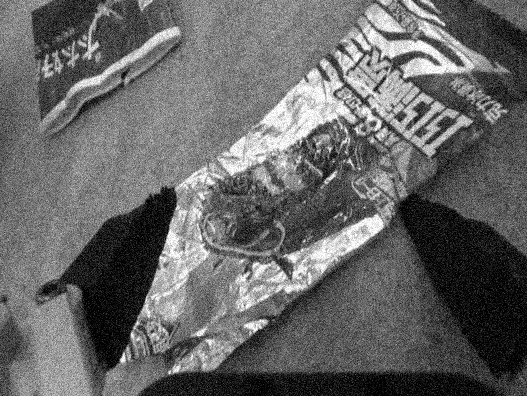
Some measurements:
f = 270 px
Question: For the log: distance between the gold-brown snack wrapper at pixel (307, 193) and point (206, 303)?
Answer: Around 5.6 centimetres.

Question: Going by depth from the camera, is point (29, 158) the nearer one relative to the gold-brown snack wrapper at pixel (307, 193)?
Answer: No.

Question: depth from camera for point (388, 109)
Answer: Around 11.0 centimetres.

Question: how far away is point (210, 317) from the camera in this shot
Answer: Around 11.5 centimetres.

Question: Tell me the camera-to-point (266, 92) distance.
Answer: Around 16.1 centimetres.

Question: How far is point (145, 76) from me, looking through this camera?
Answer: Around 22.2 centimetres.

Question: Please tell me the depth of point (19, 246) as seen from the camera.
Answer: Around 21.7 centimetres.

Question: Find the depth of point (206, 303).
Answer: Around 11.7 centimetres.

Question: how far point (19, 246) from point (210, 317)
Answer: Around 20.4 centimetres.

